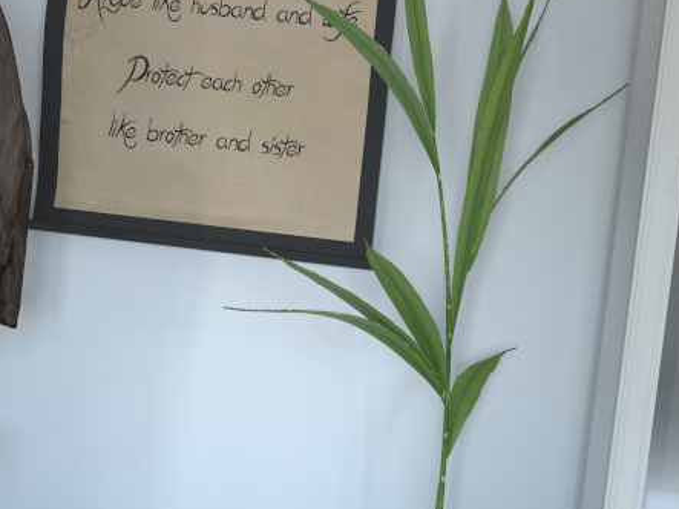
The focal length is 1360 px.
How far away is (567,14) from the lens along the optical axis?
111 inches

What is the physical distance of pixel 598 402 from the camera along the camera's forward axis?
2.61m

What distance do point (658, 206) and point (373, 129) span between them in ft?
2.92

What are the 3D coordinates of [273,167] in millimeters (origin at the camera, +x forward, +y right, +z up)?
(2911, -141, 186)

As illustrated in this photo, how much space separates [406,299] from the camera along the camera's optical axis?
7.79ft

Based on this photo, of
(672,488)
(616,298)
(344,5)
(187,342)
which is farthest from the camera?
(672,488)

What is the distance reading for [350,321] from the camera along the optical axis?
2.40 meters

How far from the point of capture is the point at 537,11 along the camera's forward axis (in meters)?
2.82

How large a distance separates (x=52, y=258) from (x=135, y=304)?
0.70ft

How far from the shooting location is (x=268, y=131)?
2.90 m

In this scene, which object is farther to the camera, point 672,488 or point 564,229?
point 672,488

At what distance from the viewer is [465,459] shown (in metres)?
2.97

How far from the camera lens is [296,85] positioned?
2.87 meters

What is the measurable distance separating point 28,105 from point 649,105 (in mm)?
1423

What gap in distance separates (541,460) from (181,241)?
91 cm

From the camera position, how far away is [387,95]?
2856mm

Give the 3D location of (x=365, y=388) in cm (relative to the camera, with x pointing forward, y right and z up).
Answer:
(298, 6, -29)

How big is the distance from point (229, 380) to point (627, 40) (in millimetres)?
1129

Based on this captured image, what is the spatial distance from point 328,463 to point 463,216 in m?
0.78

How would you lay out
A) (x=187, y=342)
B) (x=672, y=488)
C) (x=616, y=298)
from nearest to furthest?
(x=616, y=298) < (x=187, y=342) < (x=672, y=488)

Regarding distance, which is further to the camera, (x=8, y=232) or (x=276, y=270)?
(x=276, y=270)

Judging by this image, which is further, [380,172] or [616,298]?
[380,172]

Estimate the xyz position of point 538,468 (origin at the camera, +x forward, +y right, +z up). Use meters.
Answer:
(2.95, 0.43, -0.46)
